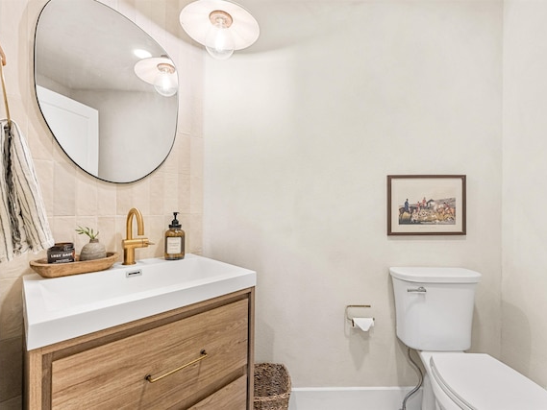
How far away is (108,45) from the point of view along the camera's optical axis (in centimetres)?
132

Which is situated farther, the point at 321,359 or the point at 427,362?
the point at 321,359

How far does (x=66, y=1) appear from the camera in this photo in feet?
3.95

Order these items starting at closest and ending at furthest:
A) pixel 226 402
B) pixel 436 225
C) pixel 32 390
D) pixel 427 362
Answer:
pixel 32 390, pixel 226 402, pixel 427 362, pixel 436 225

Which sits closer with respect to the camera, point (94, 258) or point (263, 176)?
point (94, 258)

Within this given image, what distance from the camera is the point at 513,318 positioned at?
1.49 meters

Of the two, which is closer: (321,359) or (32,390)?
(32,390)

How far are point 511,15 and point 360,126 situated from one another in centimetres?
102

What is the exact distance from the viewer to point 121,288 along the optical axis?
1201mm

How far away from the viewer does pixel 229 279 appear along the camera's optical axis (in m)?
1.08

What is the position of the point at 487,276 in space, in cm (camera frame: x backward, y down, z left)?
(-160, 41, -123)

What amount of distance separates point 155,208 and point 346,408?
1.54 m

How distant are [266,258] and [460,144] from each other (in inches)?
50.9

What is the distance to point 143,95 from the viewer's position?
1429mm

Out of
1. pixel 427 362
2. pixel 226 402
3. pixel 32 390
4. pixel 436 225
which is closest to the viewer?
pixel 32 390

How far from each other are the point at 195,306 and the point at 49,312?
396mm

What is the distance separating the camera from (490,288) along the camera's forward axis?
1.59 m

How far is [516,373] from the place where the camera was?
115 centimetres

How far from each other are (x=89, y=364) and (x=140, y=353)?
132 mm

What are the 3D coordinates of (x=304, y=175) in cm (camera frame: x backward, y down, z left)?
(-164, -17, -18)

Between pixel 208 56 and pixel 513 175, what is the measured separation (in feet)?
6.06

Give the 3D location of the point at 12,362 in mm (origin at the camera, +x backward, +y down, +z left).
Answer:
(-1041, 558, 921)

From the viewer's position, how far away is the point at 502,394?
1017 millimetres
